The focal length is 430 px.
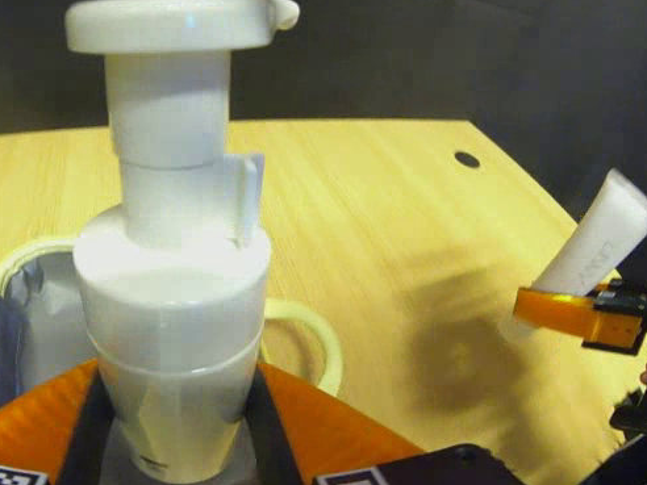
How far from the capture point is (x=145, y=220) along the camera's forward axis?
81 millimetres

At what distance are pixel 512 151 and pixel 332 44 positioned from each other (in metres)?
0.65

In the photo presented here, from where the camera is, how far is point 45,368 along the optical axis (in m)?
0.30

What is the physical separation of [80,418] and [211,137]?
3.66 inches

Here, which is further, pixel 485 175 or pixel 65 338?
pixel 485 175

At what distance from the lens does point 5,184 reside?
0.46 m

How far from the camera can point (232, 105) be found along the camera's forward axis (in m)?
0.63

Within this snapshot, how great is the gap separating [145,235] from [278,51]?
0.57 metres

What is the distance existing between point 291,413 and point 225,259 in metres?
0.06

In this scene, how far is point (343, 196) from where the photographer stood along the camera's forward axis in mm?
620

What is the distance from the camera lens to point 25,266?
1.073 ft

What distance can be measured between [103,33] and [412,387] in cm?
44.0

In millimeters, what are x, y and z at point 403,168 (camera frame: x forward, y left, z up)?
(715, -143, 137)

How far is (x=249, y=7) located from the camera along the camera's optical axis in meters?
0.06

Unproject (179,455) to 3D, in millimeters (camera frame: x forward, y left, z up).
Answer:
(125, 42, -87)

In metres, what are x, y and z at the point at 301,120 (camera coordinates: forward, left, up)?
(0.719, 0.031, 0.243)

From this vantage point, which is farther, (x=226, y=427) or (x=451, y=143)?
(x=451, y=143)

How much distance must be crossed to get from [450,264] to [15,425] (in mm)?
549

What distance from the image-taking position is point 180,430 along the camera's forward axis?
0.11 metres

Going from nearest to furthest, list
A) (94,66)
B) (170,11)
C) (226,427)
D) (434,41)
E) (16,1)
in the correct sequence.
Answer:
(170,11)
(226,427)
(16,1)
(94,66)
(434,41)

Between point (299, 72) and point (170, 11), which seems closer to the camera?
point (170, 11)

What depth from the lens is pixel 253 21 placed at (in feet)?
0.21

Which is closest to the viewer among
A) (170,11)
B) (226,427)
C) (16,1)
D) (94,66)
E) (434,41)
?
(170,11)
